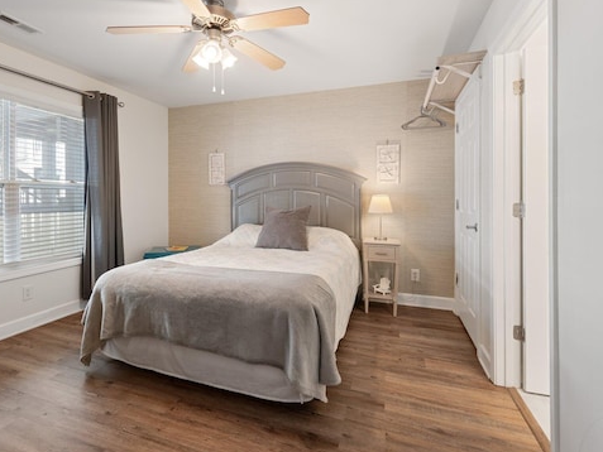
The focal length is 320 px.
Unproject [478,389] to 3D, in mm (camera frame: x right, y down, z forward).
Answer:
(1051, 984, 2123)

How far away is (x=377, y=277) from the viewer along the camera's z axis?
3763 mm

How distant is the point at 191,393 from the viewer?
1.93 meters

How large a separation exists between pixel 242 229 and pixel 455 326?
2.32m

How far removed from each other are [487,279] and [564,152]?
1.21 m

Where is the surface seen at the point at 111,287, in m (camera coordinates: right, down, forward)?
(-1.24, 0.39, 1.99)

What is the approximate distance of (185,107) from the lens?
4303mm

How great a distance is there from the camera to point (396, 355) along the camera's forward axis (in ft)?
8.30

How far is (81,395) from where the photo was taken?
1829mm

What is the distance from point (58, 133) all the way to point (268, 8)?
2394 millimetres

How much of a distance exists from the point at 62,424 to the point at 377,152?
3463 millimetres

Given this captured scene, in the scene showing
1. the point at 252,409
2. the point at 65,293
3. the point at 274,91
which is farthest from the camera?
the point at 274,91

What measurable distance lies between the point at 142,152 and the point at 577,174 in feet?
13.5

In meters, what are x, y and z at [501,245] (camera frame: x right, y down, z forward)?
(1.17, 0.11, 2.08)

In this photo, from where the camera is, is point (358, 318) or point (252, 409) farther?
point (358, 318)

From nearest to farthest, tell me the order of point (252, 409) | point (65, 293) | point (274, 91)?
point (252, 409) → point (65, 293) → point (274, 91)

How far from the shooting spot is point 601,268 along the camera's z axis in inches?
42.0

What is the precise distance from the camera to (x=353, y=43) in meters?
2.66

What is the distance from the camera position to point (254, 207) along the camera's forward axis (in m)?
4.00

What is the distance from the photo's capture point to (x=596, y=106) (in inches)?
42.0

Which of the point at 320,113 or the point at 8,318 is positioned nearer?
the point at 8,318

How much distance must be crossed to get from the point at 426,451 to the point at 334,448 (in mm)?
422

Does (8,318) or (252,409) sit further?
(8,318)
